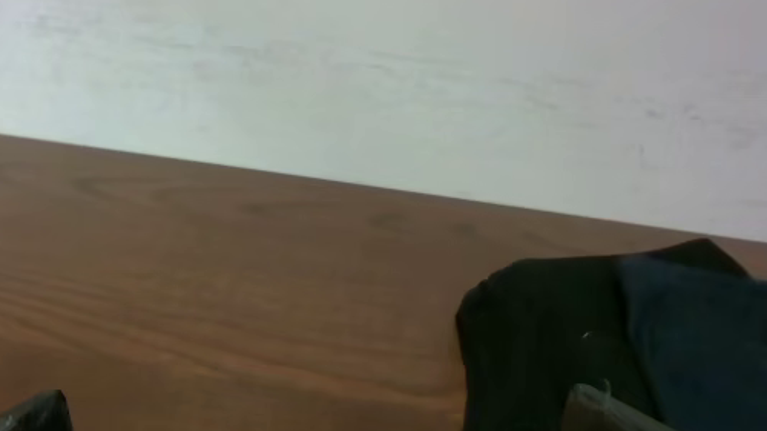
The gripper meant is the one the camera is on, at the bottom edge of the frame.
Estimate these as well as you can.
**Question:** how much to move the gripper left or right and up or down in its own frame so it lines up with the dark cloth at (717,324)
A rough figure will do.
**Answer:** 26 centimetres right and 11 centimetres down.

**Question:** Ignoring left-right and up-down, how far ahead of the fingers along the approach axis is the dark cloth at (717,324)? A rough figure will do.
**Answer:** 20 centimetres.

